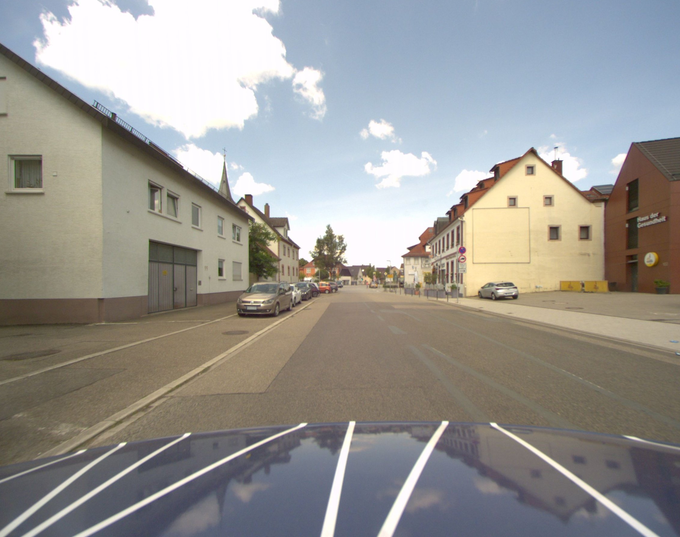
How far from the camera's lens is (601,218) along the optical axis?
24227 mm

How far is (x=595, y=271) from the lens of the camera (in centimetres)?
2384

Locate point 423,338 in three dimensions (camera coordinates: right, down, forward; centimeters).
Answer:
(254, 211, 801)

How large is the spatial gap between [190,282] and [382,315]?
11086 millimetres

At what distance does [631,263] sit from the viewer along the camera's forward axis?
21058 mm

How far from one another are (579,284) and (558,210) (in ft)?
24.0

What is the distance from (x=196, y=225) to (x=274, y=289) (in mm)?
6490

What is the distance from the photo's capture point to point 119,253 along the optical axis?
10.9 m

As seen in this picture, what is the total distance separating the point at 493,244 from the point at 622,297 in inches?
390

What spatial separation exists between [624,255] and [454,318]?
19829 millimetres

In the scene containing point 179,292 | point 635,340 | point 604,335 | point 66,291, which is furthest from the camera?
point 179,292

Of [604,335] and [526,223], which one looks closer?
[604,335]

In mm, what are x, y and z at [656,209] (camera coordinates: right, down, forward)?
(22282, -4092, 18438)

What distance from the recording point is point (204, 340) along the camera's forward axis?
7926mm

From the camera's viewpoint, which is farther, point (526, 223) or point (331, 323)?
point (526, 223)

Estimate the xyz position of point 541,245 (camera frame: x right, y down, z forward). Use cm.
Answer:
(1877, -210, 2471)

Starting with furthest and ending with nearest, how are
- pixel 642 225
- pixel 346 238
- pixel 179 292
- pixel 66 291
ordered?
pixel 346 238, pixel 642 225, pixel 179 292, pixel 66 291

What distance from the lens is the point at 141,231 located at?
1204 centimetres

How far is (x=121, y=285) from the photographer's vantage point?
10945 millimetres

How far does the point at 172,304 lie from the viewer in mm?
14459

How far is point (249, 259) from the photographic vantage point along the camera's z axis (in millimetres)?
24629

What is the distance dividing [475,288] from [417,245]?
134 ft

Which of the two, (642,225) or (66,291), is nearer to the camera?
(66,291)
